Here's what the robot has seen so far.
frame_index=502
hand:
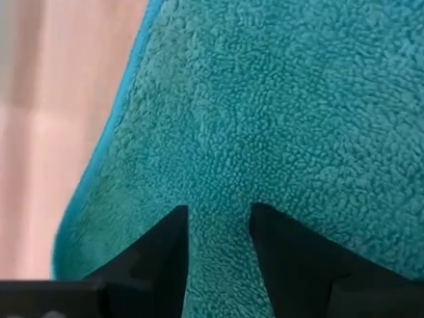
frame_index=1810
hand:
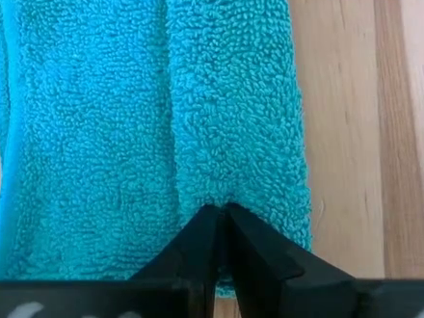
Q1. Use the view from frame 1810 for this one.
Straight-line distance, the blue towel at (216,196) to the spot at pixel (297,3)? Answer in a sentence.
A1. I'd say 8.0 centimeters.

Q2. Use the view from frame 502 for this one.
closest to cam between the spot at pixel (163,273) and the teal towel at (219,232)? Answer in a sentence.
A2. The spot at pixel (163,273) sits closer.

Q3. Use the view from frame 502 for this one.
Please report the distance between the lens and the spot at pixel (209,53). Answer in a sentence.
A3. I'd estimate 11.1 centimeters.

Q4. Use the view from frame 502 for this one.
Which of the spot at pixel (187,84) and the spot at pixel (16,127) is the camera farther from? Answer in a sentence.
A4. The spot at pixel (16,127) sits farther back.

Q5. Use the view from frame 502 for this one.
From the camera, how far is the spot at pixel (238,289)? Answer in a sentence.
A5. The depth is 10.8 centimeters.

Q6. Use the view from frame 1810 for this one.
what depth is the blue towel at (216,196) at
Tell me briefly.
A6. 10.7 centimeters.

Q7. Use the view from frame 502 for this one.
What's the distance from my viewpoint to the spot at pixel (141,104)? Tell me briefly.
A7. About 12.2 centimeters from the camera.

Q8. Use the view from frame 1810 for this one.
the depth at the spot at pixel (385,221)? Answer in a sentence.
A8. The spot at pixel (385,221) sits about 11.2 centimeters away.

